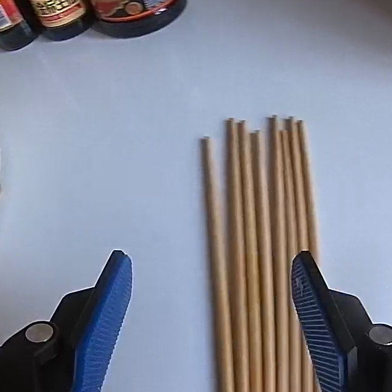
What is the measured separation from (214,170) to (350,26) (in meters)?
0.203

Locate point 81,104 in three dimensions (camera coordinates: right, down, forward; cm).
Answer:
(-10.5, -8.2, 32.4)

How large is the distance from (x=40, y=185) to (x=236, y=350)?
19.8cm

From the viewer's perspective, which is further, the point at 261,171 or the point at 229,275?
the point at 261,171

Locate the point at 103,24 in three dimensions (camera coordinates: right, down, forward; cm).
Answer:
(-9.8, -17.7, 35.4)

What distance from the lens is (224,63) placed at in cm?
31.5

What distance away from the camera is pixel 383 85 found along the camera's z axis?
274 millimetres

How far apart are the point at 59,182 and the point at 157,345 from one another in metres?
0.150

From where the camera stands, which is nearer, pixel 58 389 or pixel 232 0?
pixel 58 389

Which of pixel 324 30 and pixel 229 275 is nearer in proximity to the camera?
pixel 229 275

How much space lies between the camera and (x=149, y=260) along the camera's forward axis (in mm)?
243

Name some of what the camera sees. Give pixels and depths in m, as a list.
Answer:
- chopsticks (263, 297): 0.214 m

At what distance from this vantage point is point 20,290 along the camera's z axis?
0.249 meters

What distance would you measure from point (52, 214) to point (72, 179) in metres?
0.033

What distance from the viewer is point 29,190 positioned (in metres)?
0.290

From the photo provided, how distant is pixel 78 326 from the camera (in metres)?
0.084

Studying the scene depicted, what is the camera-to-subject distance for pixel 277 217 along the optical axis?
23.6 cm

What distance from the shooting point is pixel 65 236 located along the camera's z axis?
263 mm
